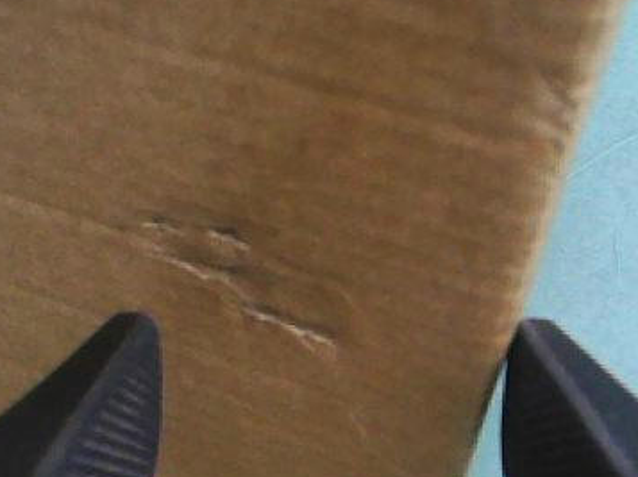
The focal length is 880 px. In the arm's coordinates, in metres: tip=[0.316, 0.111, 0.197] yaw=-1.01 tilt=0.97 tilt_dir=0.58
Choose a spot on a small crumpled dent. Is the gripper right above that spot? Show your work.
Small crumpled dent: pixel (224, 267)
Going straight down, the gripper lands at: (331, 398)
Error right in the image ≈ -0.015 m
Error up in the image ≈ 0.013 m
Image right, in the arm's axes = (cos(yaw), sin(yaw)) = (cos(-1.01), sin(-1.01)) = (0.532, -0.847)
Image up, in the arm's axes = (-sin(yaw), cos(yaw)) = (0.847, 0.532)
Move = error right × image right + error up × image up = -0.015 × (0.532, -0.847) + 0.013 × (0.847, 0.532) = (0.003, 0.020) m
New position = tip + move = (0.316, 0.111) + (0.003, 0.020) = (0.319, 0.131) m
Distance to move = √(0.003² + 0.020²) = 0.02022 m
Lined up (within 0.02 m)? 0.02022 ≥ 0.02, so no
